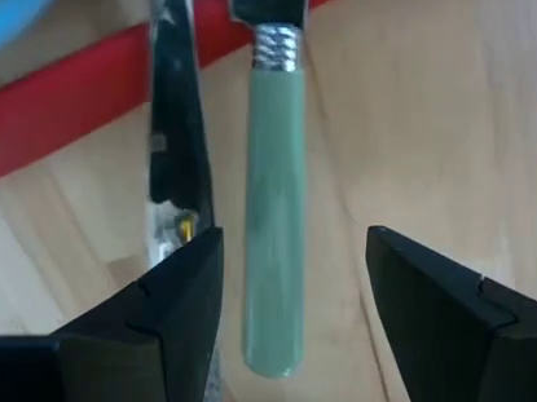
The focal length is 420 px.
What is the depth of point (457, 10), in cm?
10.8
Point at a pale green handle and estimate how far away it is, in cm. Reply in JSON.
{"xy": [276, 166], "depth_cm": 10.4}
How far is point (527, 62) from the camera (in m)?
0.112
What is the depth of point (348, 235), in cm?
13.6
